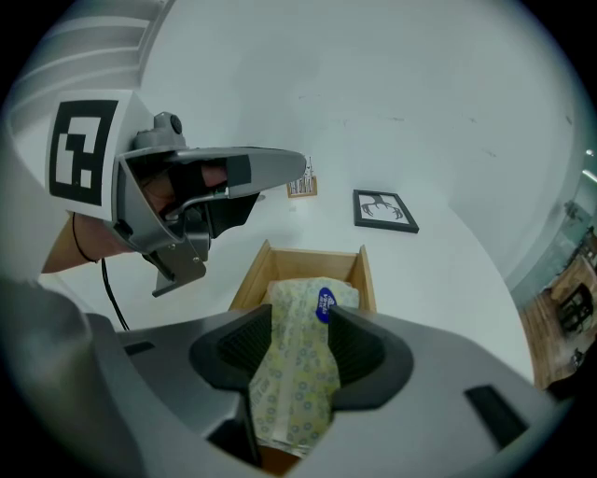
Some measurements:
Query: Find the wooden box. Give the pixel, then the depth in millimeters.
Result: (310, 253), 173 mm
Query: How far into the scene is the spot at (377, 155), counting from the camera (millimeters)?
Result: 365 mm
